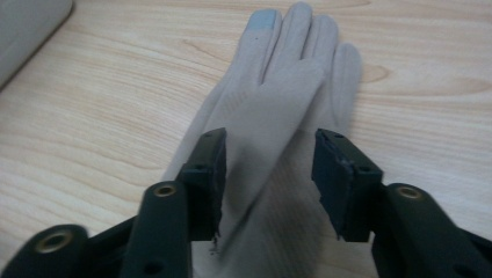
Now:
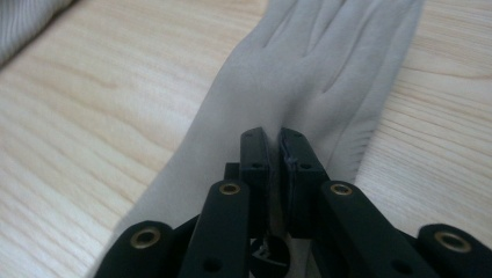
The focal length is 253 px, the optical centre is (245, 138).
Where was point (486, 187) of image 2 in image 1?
out of view
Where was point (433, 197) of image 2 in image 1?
out of view
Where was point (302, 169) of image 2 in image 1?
on the gripper
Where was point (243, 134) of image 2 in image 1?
moved
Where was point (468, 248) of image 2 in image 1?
on the gripper
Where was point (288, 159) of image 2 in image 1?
on the gripper
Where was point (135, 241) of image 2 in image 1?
on the gripper
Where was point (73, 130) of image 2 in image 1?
out of view
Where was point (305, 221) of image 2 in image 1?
on the gripper
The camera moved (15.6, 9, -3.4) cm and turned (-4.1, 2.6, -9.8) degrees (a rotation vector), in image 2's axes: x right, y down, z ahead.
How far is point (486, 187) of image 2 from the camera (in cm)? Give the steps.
In image 1: out of view, so can't triangulate
Estimated depth ≈ 11.3 cm
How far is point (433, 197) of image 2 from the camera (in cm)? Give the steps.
In image 1: out of view, so can't triangulate
Estimated depth ≈ 11.2 cm
